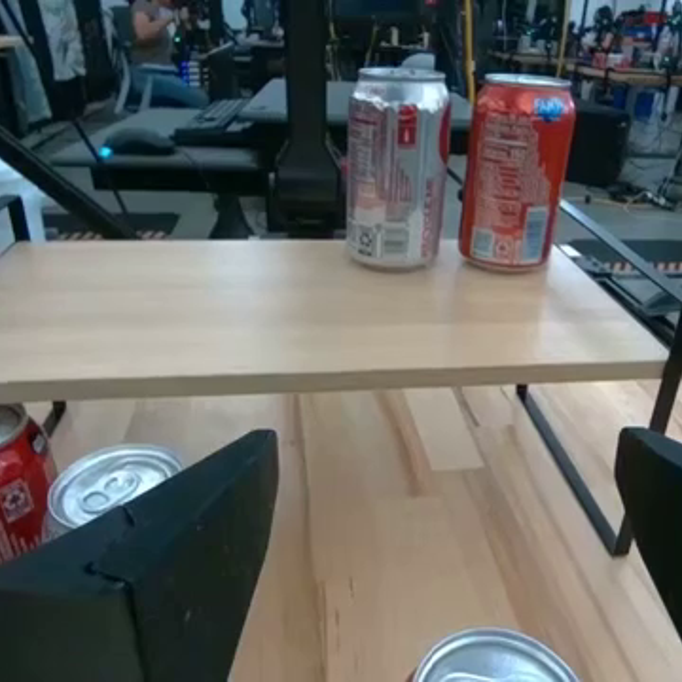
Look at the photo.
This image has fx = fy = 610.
For a robot that picked up the red can near <521, 133>, which way would it carry it to reach the Diet Coke can near <398, 125>, left or right in the frame?
Answer: Left
Does the gripper undershoot the Diet Coke can near <398, 125> with its fingertips when it advances 60 centimeters in its pointing direction? (Y/N)
Answer: N
If the gripper travels 60 centimeters the way it's pointing, do its fingertips pass the point level with the red can near <521, 133>? (Y/N)
Answer: Y
